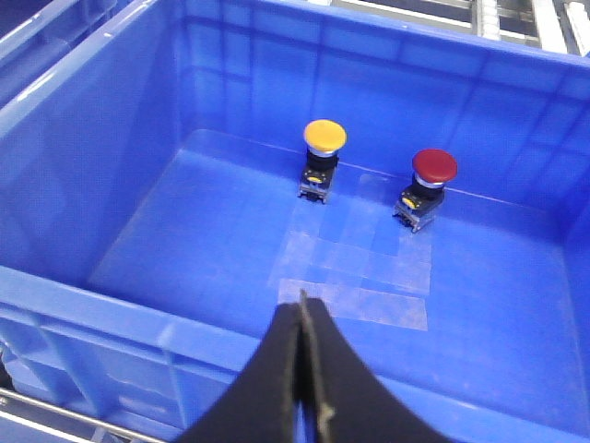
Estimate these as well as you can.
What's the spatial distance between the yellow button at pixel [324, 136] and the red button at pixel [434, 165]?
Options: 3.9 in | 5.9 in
3.9 in
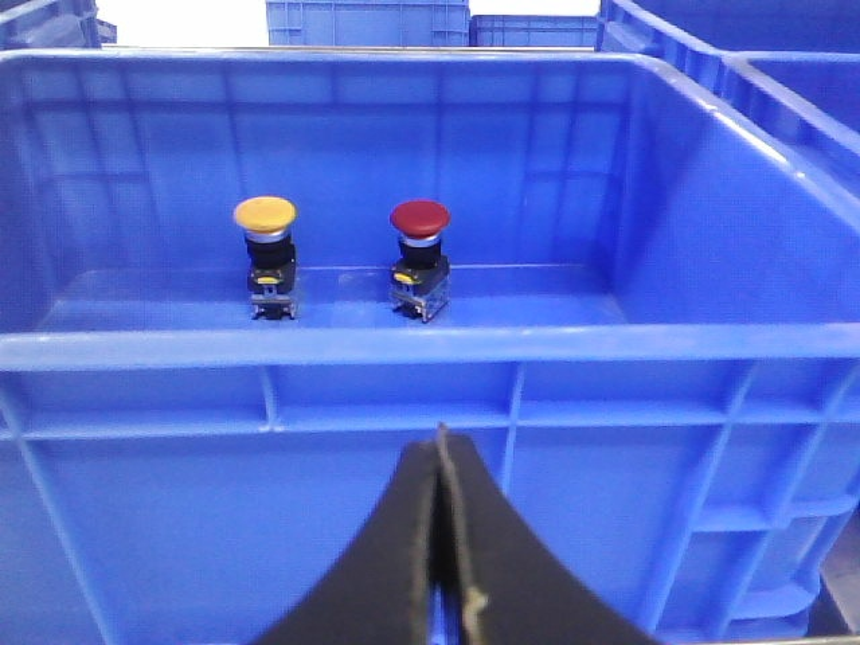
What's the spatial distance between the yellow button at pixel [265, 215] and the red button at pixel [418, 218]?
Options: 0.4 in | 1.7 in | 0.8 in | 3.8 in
3.8 in
